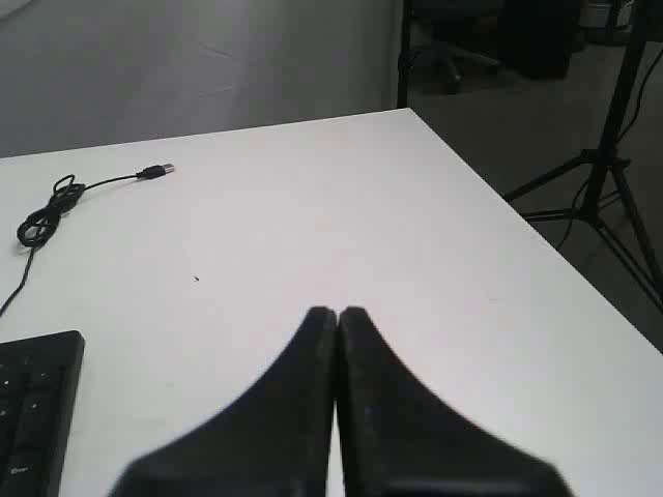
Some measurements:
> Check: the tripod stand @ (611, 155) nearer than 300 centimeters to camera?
Yes
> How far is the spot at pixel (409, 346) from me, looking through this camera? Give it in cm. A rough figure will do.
34 centimeters, roughly.
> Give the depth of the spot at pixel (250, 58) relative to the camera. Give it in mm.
983 millimeters from the camera.
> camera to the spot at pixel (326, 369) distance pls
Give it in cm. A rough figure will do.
Around 9 centimeters.
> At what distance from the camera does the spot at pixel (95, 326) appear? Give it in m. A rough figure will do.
0.36 meters or so.
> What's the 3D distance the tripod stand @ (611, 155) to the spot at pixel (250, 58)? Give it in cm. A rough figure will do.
About 86 centimeters.
